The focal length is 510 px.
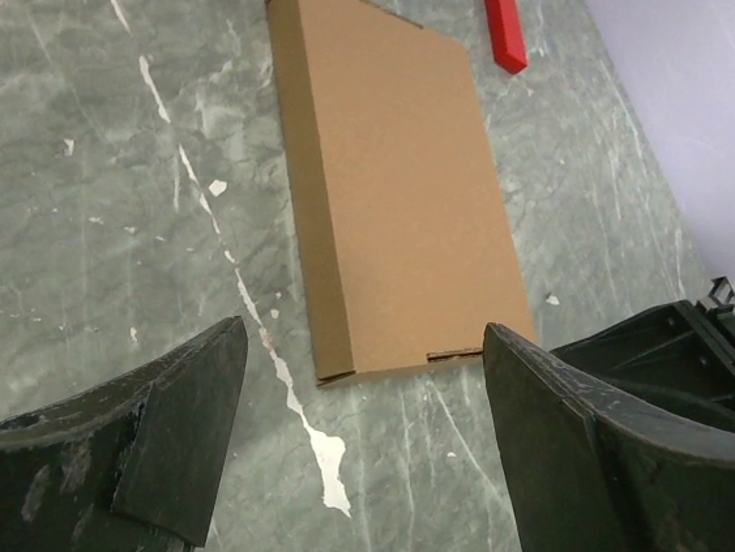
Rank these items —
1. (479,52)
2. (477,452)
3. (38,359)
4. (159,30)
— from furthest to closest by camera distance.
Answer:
(479,52), (477,452), (159,30), (38,359)

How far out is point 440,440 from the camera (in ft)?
0.863

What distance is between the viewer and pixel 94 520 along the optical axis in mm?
71

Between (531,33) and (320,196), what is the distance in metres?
0.378

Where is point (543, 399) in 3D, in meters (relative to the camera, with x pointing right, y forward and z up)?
(0.034, 0.098, -0.024)

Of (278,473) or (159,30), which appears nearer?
(278,473)

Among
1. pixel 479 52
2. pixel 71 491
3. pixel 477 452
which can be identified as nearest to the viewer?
pixel 71 491

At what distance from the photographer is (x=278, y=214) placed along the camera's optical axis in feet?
0.783

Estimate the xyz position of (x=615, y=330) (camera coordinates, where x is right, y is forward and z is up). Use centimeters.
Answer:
(14.8, 30.3, -3.3)

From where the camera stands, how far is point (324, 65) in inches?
9.49

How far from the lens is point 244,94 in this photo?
246 millimetres

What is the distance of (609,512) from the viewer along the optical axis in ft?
0.236

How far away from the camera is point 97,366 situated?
0.173 metres

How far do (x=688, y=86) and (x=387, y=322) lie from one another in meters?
0.610

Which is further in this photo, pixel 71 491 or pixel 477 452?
pixel 477 452

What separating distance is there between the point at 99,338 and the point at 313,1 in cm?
18.5

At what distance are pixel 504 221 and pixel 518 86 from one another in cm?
19.6

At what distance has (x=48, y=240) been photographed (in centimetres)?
17.4

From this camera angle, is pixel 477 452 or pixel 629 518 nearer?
pixel 629 518

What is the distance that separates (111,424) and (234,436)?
129 millimetres

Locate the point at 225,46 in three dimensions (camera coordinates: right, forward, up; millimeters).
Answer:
(-69, 246, 112)

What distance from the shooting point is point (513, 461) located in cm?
11.6

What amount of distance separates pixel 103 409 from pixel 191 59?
0.646ft
